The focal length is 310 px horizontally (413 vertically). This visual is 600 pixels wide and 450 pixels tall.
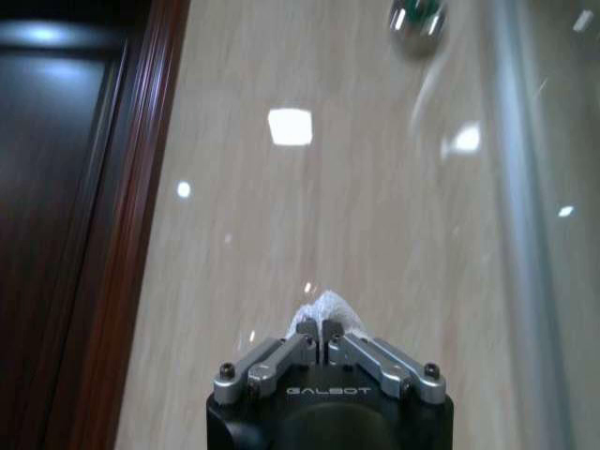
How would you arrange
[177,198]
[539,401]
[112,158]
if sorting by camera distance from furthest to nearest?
[112,158], [177,198], [539,401]

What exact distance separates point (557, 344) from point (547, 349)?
0.033ft

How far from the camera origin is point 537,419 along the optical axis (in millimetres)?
341

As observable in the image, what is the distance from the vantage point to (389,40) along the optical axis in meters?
0.473

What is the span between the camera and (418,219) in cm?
42.0

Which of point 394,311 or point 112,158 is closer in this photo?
point 394,311

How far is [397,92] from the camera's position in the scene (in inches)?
18.00

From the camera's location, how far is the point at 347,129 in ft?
1.481

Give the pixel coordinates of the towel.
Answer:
[322,307]

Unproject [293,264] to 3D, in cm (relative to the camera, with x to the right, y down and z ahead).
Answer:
(-1.3, 3.7, 41.8)

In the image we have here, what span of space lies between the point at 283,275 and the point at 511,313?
11.71 inches

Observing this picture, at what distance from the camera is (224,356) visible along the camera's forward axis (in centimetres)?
39.6

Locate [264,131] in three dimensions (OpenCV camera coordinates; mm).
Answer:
(-59, -111, 458)

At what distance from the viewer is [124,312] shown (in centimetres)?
40.2

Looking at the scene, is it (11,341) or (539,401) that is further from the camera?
(11,341)

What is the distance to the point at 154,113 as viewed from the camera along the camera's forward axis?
0.462 metres

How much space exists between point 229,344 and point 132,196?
0.215 m

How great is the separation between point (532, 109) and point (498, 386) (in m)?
0.285
